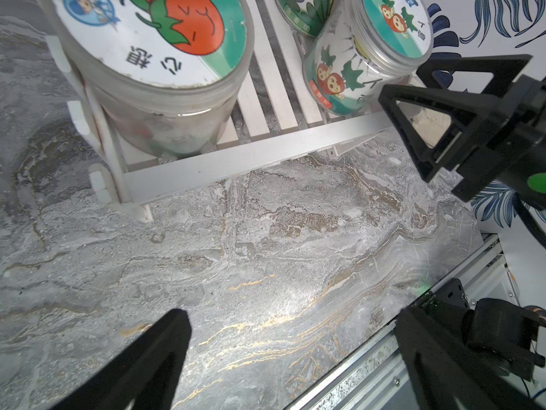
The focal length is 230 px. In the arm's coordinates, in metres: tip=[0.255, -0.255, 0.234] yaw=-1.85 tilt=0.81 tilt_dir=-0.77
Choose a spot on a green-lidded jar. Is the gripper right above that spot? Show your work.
Green-lidded jar: pixel (373, 44)
Where the gripper would land: (218, 272)
Gap right in the picture ≈ 0.072 m
Gap up in the picture ≈ 0.166 m
Picture right, in the arm's axes = (cos(yaw), sin(yaw)) = (cos(-1.85), sin(-1.85)) = (-0.276, -0.961)
Picture up, in the arm's axes = (-sin(yaw), cos(yaw)) = (0.961, -0.276)
Move = gap right * picture right + gap up * picture up = 0.072 * (-0.276, -0.961) + 0.166 * (0.961, -0.276) = (0.140, -0.115) m
Target = tip + move = (0.255, -0.255) + (0.140, -0.115) = (0.395, -0.370) m
Length of the move = sqrt(0.140^2 + (-0.115)^2) = 0.181 m
Lined up (within 0.02 m)? 0.181 >= 0.02, so no
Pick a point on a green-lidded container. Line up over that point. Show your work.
Green-lidded container: pixel (161, 56)
Where the gripper would land: (218, 272)
Gap right in the picture ≈ -0.060 m
Gap up in the picture ≈ 0.103 m
Picture right, in the arm's axes = (cos(yaw), sin(yaw)) = (cos(-1.85), sin(-1.85)) = (-0.276, -0.961)
Picture up, in the arm's axes = (-sin(yaw), cos(yaw)) = (0.961, -0.276)
Move = gap right * picture right + gap up * picture up = -0.060 * (-0.276, -0.961) + 0.103 * (0.961, -0.276) = (0.116, 0.029) m
Target = tip + move = (0.255, -0.255) + (0.116, 0.029) = (0.371, -0.226) m
Length of the move = sqrt(0.116^2 + 0.029^2) = 0.120 m
Already lined up (within 0.02 m)? 0.120 >= 0.02, so no
